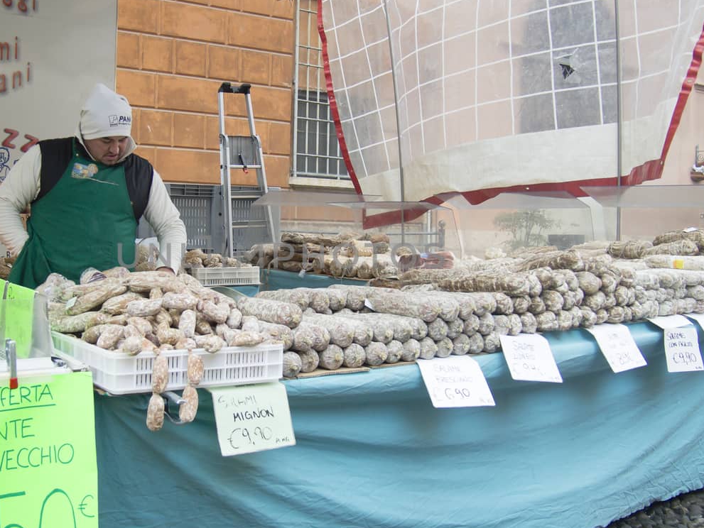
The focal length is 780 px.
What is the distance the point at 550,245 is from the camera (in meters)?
4.43

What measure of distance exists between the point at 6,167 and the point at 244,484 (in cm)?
322

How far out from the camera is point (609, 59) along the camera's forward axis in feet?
14.8

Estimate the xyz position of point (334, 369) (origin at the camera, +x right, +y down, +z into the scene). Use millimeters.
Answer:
(-56, 319, 2386)

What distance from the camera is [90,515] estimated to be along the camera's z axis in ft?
5.19

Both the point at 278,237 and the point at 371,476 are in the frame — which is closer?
the point at 371,476

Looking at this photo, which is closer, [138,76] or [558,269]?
[558,269]

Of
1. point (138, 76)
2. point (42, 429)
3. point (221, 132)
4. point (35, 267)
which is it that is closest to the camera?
point (42, 429)

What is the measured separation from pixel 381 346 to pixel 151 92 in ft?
22.9

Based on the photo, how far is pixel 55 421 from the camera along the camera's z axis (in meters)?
1.57

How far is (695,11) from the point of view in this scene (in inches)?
170

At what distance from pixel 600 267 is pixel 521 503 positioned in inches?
41.1

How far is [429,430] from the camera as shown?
2620mm

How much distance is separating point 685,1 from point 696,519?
8.66 feet

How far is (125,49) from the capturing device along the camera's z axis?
334 inches

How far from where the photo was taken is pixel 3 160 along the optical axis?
15.0 ft

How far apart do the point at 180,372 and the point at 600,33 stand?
3.53 metres

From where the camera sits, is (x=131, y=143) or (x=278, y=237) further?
(x=278, y=237)

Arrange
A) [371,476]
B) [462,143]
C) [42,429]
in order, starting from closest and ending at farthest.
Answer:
1. [42,429]
2. [371,476]
3. [462,143]

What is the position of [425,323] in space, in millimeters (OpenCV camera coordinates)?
(241, 198, 2663)

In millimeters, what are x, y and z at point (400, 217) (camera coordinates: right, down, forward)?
(269, -266, 4503)

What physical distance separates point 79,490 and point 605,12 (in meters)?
3.99

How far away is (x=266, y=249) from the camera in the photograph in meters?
5.33
